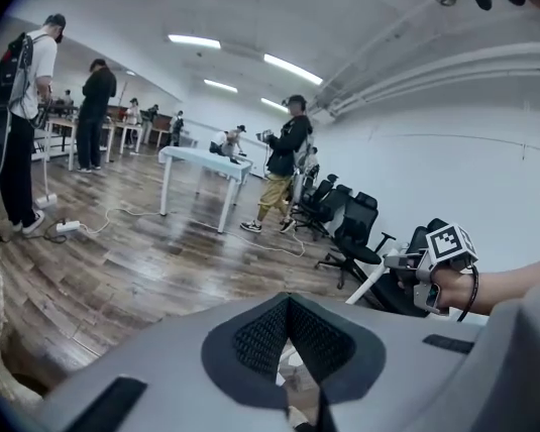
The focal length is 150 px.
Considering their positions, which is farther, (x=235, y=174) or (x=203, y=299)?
(x=235, y=174)

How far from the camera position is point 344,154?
3274 millimetres

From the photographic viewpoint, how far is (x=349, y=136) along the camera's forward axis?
10.642 feet

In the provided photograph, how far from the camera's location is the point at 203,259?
1.250 m

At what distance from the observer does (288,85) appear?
3959mm

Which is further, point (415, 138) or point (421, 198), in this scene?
point (415, 138)

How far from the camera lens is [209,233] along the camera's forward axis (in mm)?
1639

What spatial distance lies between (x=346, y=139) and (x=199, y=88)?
19.315 feet

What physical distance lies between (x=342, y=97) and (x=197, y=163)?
150.47 inches

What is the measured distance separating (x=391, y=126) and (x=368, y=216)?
1803 millimetres

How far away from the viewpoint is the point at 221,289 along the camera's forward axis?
1042 millimetres

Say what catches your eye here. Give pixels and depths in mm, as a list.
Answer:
- white-legged table [204, 165]: 1440 mm

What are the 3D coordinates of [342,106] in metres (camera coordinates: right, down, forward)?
(1.661, -2.633, 2.919)

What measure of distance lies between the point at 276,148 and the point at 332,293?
1657 millimetres

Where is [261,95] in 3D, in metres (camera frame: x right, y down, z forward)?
(-0.406, -4.615, 4.988)

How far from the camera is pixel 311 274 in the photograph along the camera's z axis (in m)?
1.583

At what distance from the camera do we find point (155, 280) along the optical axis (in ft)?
2.908

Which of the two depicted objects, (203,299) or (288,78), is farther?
(288,78)
